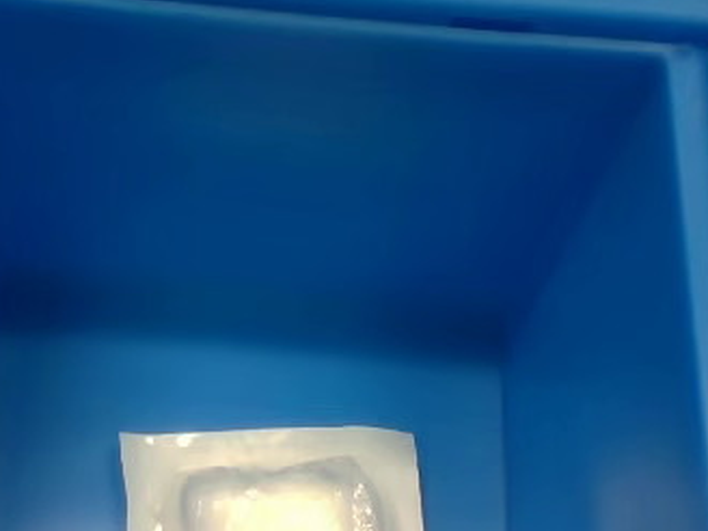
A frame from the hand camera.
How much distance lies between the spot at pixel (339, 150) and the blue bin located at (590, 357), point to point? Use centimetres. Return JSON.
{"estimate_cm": 6.6}

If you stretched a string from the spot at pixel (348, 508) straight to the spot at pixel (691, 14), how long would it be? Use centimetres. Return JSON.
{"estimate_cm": 12.3}

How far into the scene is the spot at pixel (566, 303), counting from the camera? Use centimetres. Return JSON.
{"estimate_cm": 29.5}

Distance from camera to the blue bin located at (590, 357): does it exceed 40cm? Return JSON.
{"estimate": false}

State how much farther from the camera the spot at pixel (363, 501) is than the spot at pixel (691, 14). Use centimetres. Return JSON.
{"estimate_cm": 4.8}

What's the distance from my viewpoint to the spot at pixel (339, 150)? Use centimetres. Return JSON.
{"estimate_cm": 27.3}

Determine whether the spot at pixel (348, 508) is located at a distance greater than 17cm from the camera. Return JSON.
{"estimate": true}

